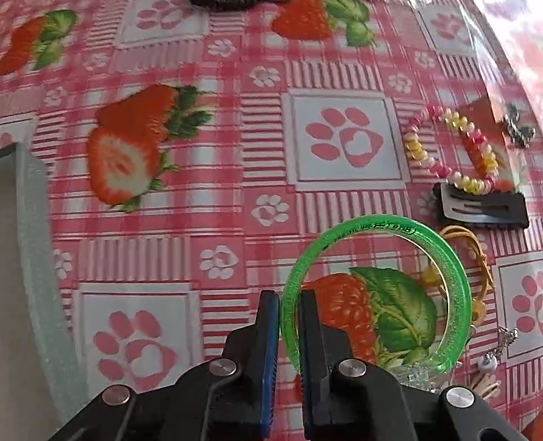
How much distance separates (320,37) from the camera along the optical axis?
0.764ft

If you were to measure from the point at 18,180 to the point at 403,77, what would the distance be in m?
0.26

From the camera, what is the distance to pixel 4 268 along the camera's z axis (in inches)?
6.56

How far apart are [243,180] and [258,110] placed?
0.05 metres

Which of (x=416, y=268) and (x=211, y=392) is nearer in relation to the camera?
(x=211, y=392)

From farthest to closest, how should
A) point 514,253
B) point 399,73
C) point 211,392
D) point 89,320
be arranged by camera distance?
point 399,73, point 514,253, point 89,320, point 211,392

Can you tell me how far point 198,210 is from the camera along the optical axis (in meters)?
0.19

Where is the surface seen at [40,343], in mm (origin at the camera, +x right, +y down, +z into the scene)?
(-111, 59, 130)

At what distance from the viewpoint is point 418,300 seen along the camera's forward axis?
18.1 cm

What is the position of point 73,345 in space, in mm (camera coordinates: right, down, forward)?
(-113, 71, 164)

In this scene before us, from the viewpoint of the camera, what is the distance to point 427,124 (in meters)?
0.22

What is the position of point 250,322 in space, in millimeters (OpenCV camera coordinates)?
(-11, 54, 175)

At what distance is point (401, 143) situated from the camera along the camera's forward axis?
210 mm

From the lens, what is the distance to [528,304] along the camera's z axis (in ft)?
0.59

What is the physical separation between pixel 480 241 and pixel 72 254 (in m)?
0.25

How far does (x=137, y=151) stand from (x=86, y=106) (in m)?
0.06

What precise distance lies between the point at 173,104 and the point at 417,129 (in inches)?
6.30

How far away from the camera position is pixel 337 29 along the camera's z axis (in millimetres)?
237

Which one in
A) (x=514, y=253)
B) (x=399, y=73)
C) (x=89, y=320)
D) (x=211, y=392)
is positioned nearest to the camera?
(x=211, y=392)

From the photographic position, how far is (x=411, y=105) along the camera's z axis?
0.720 feet

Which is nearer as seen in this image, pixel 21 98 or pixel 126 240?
pixel 126 240

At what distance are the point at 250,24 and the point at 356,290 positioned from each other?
20.4 centimetres
